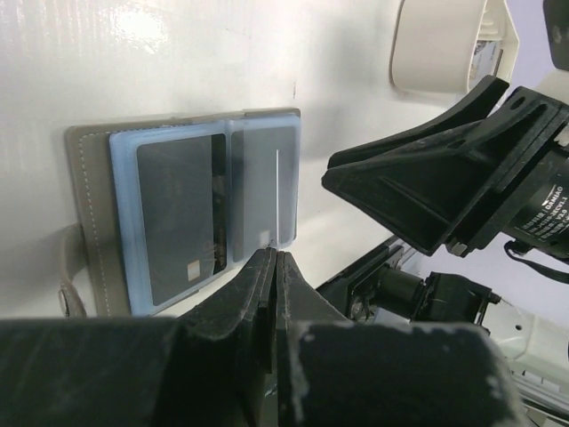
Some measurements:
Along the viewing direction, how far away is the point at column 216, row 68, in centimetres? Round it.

It's roughly 18 cm from the lens.

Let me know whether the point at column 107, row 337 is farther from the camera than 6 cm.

no

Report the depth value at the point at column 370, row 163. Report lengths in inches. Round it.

8 in.

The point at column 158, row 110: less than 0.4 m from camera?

yes

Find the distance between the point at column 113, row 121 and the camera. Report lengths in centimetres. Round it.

15 cm.

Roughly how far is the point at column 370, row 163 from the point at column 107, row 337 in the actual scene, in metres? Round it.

roughly 0.19 m

